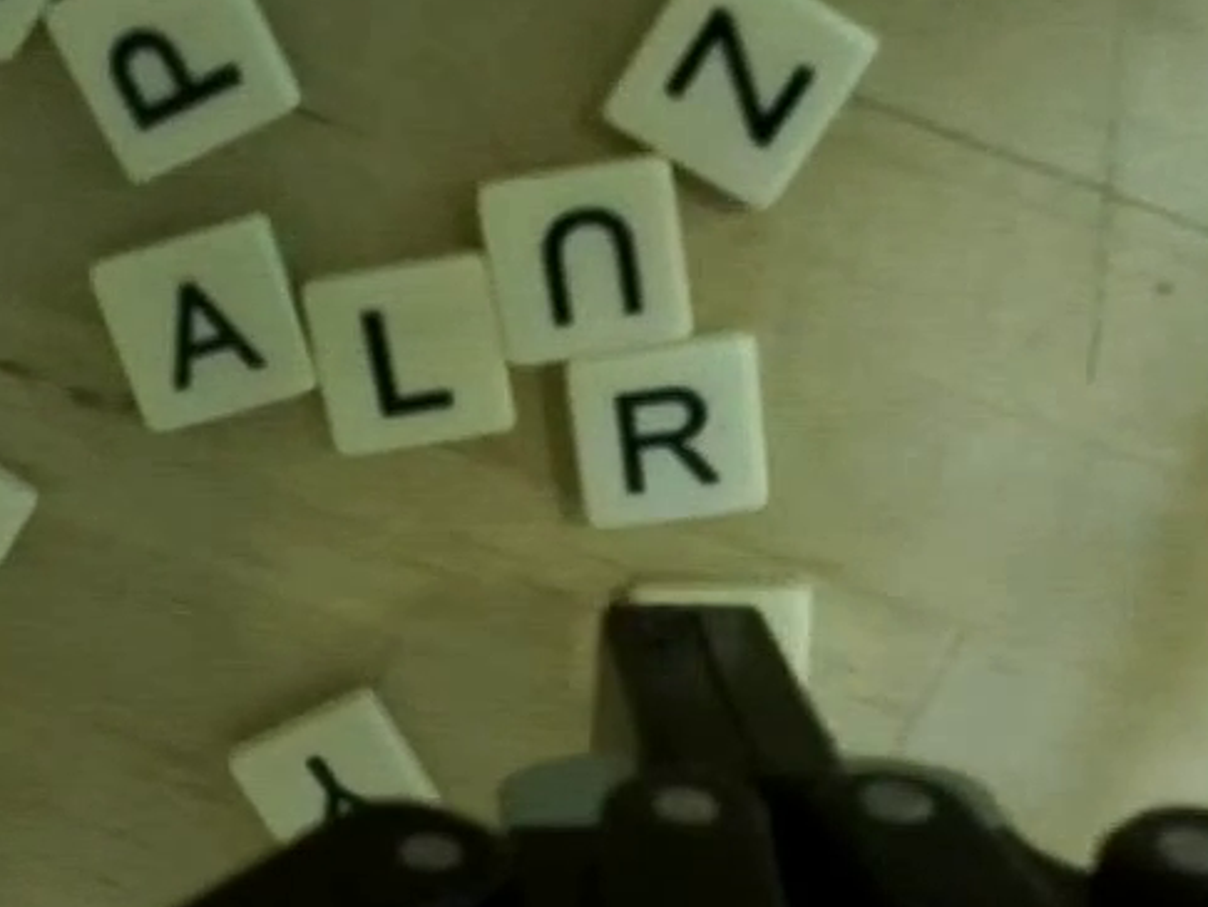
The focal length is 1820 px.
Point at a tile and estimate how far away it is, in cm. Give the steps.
Location: (744, 73)
Opposite edges: (655, 26), (825, 128)
Size in the image = √((825 − 655)² + (128 − 26)²) = 198 px
Real size ≈ 1.9 cm
Distance = focal length × real size / size in the image = 1820 × 1.9 / 198 = 17.5 cm
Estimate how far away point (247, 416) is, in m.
0.191
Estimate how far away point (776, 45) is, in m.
0.167
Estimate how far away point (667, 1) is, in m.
0.170
